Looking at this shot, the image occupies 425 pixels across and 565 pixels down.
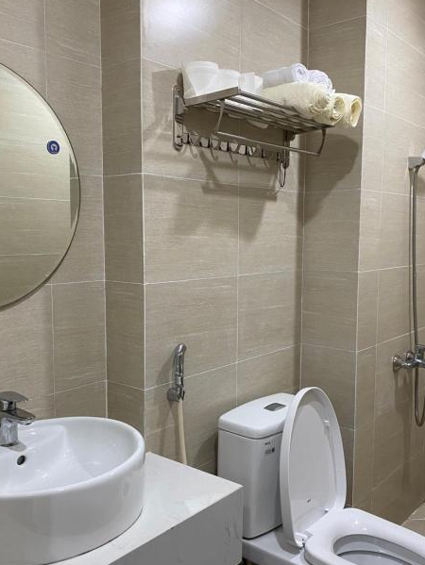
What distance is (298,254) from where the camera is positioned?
7.73ft

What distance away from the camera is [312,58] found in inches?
91.2

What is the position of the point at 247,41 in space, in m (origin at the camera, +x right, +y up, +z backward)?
(0.12, 0.83, -2.01)

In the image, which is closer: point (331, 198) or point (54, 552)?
point (54, 552)

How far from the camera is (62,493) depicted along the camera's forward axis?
113 cm

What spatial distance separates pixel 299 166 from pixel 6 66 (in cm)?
119

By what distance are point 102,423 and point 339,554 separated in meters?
0.98

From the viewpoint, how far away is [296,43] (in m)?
2.26

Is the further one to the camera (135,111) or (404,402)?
(404,402)

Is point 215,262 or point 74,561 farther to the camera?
point 215,262

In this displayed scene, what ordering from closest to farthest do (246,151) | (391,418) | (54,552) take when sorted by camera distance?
(54,552), (246,151), (391,418)

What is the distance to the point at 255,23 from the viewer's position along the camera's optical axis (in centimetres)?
204

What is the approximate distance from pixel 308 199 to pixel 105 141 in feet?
3.01

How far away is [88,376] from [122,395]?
0.39 feet

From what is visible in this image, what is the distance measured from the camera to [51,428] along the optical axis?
1506 millimetres

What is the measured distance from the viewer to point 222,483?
4.99ft

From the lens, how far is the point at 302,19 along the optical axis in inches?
90.2

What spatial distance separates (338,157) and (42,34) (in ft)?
3.83

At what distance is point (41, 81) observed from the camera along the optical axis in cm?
161

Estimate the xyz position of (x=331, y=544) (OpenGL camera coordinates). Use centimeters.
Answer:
(38, -84, -183)

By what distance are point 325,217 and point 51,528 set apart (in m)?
1.58

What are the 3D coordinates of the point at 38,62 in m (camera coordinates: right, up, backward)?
(-0.47, 0.59, -1.60)

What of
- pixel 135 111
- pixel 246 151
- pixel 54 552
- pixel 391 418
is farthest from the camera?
pixel 391 418
